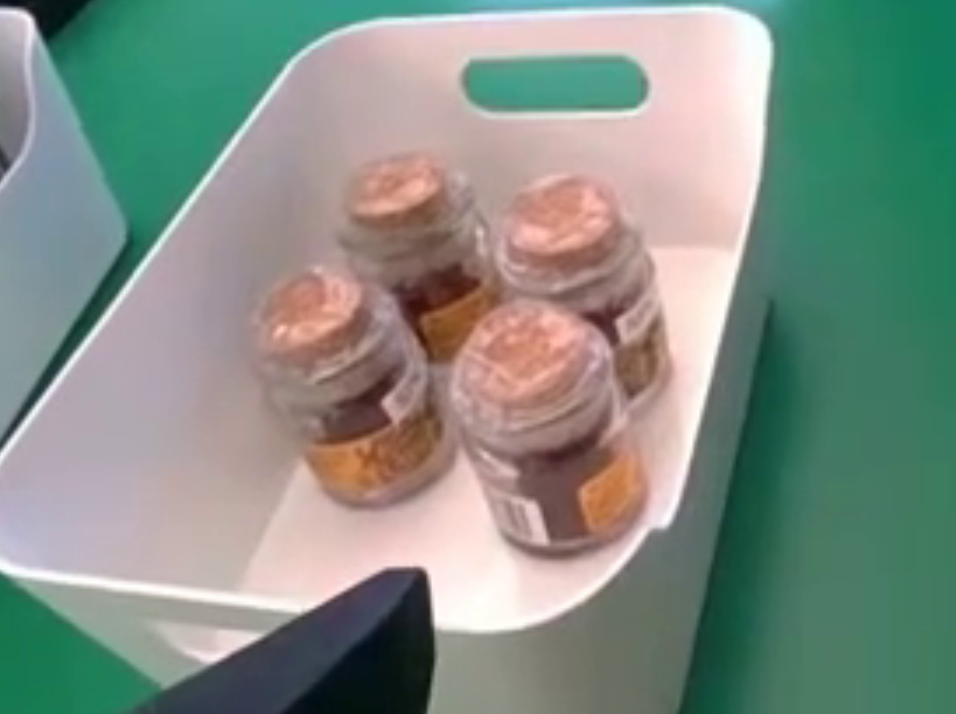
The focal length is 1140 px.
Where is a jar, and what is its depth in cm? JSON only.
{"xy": [541, 407], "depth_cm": 25.3}
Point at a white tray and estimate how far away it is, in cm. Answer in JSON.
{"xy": [152, 512], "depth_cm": 27.3}
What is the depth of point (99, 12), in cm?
57.0
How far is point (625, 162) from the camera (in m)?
0.340
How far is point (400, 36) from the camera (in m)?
0.330
